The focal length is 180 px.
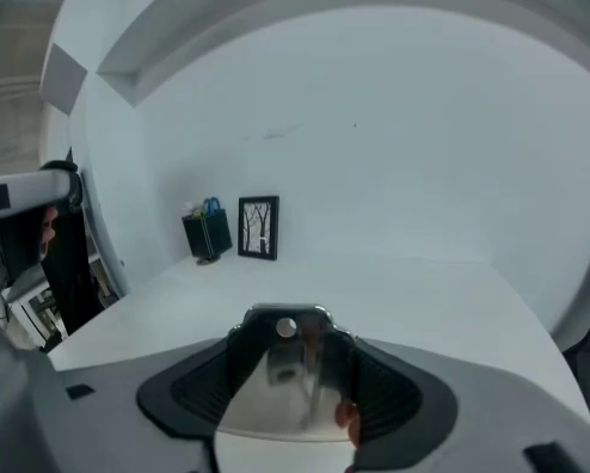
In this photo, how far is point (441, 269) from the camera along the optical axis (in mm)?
324

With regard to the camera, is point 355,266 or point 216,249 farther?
point 216,249

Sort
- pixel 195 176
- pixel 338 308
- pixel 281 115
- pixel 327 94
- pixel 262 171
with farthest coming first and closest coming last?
pixel 195 176 → pixel 262 171 → pixel 281 115 → pixel 327 94 → pixel 338 308

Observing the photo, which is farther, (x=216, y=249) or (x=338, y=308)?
(x=216, y=249)

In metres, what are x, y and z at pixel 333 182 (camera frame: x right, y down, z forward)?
(0.083, -0.118, 0.379)

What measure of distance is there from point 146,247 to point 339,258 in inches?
28.27

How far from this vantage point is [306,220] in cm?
42.9

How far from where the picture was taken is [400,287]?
0.967 ft

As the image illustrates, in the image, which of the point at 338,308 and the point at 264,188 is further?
the point at 264,188

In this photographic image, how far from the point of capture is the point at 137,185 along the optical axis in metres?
0.551

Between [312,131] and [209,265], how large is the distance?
0.398 m

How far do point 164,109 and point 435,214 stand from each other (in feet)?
2.689

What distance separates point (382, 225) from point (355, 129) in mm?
207

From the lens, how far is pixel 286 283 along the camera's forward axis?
13.41 inches

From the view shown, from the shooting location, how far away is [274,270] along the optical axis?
387 millimetres

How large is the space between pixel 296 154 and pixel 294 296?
0.299 m

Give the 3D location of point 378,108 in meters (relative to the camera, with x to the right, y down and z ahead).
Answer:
(0.162, -0.254, 0.300)

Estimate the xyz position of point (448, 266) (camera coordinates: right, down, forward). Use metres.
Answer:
(0.341, 0.061, 0.328)

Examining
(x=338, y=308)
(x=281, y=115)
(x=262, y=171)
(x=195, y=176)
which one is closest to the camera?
(x=338, y=308)

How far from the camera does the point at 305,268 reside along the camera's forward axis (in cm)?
38.5

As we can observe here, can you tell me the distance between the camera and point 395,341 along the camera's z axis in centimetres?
19.9

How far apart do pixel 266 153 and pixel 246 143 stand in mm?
62

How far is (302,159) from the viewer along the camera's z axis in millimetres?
385
